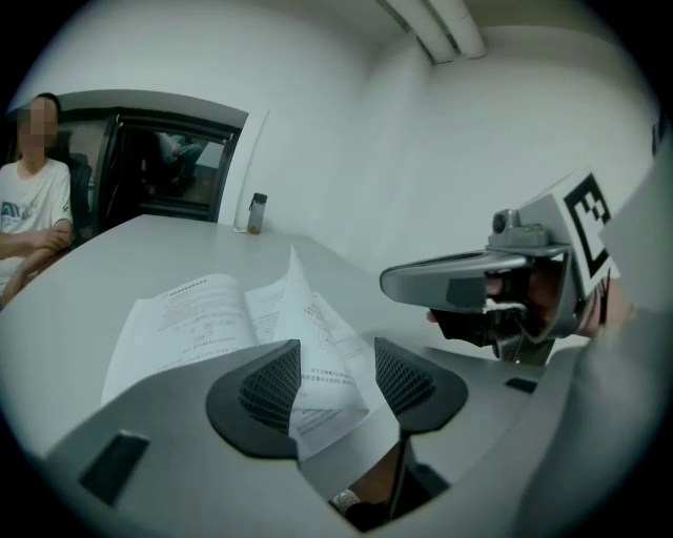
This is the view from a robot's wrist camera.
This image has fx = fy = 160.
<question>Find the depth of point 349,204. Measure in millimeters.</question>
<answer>around 848 mm</answer>
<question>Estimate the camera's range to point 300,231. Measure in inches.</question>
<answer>around 40.1 in</answer>
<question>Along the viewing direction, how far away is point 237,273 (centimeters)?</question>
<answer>around 33.1 cm</answer>
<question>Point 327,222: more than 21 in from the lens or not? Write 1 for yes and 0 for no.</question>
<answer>1</answer>
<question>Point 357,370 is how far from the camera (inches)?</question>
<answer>around 7.6 in</answer>
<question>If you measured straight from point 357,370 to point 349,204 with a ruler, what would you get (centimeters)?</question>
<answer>around 81.9 cm</answer>
